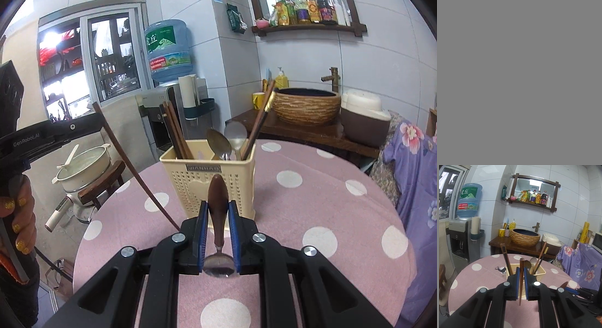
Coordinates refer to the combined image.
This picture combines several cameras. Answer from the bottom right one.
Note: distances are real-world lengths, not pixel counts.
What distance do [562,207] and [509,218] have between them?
0.89m

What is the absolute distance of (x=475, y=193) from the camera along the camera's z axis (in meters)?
0.54

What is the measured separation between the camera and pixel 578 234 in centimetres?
108.1

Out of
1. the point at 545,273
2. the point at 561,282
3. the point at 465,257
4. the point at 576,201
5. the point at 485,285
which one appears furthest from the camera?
the point at 576,201

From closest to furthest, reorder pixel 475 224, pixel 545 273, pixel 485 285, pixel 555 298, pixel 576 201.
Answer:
pixel 555 298 → pixel 485 285 → pixel 545 273 → pixel 475 224 → pixel 576 201

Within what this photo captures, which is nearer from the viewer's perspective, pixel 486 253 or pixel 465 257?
pixel 465 257

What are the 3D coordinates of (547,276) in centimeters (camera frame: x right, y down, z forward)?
(18.3, 20.2, 46.1)

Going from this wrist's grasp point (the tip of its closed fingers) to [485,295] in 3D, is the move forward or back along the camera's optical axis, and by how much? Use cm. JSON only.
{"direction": "back", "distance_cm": 7.3}

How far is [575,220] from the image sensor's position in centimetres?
103.2

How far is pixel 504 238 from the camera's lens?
1017 millimetres

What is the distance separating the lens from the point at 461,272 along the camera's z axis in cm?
33.5

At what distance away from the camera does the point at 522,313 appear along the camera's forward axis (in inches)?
8.74

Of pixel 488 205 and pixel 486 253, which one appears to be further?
pixel 486 253

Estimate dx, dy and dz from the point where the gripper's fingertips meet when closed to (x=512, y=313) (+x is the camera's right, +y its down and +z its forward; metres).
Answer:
(-0.034, 0.224, 0.084)

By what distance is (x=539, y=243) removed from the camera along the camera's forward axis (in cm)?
108.3

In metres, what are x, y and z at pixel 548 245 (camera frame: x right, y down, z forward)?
(0.270, -0.012, 0.702)

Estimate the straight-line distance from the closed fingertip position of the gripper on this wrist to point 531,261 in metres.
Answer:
0.18

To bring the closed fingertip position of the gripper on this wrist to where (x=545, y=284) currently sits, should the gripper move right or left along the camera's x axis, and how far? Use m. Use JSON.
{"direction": "right", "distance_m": 0.148}

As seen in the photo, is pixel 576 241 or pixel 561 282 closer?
pixel 561 282

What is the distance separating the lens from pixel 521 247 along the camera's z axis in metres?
0.85

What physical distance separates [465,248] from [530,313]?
31.33 inches

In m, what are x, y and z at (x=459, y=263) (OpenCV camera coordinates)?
(-0.758, 0.199, 0.717)

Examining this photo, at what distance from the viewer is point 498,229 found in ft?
3.48

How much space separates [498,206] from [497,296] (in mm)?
976

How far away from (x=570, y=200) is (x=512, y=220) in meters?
1.08

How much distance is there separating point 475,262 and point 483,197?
74.4 centimetres

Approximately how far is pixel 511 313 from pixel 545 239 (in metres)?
0.72
